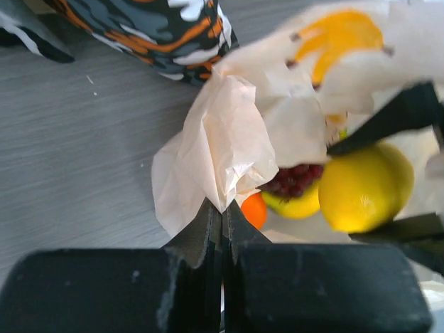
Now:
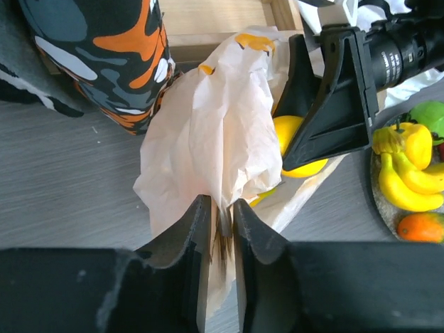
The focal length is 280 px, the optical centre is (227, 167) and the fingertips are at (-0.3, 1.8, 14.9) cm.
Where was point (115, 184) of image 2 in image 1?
[116, 141]
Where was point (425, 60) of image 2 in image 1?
out of view
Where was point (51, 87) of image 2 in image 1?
[21, 13]
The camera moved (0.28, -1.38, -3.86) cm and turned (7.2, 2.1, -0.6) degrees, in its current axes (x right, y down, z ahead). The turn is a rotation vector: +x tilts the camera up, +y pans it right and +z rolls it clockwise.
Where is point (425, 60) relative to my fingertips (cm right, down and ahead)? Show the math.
Same point in image 1: out of view, so can't triangulate
Estimated depth ≈ 25.1 cm
Right of the camera ≈ 18.1 cm
Down from the camera ≈ -9.7 cm
Offset = (right, down, depth) - fingertips = (18.1, -9.7, 25.1) - (-0.3, 1.8, 14.9) = (18.4, -11.5, 10.2) cm
Would closing now pinch that exact spot? no
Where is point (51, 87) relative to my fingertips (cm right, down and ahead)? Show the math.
Same point in image 1: (21, 13)
Lens distortion: small
Without the rotation = (21, 13) rotated by (-7.2, -2.1, 0.6) degrees = (19, 51)
Shift in y = 51 - 87 = -36 px
Pixels from centre = 51 - 167 = -116 px
Depth = (focal length × move down - pixels from centre × move ahead) / shift = (280 × (-1.38) - (-116) × (-3.86)) / (-36) = (-386.4 - 447.76) / (-36) = -834.16 / (-36) = 23.2 cm
Right of the camera ≈ -14.8 cm
Down from the camera ≈ -6.7 cm
Offset = (right, down, depth) - fingertips = (-14.8, -6.7, 23.2) - (-0.3, 1.8, 14.9) = (-14.5, -8.5, 8.3) cm
Would closing now pinch that exact spot? no
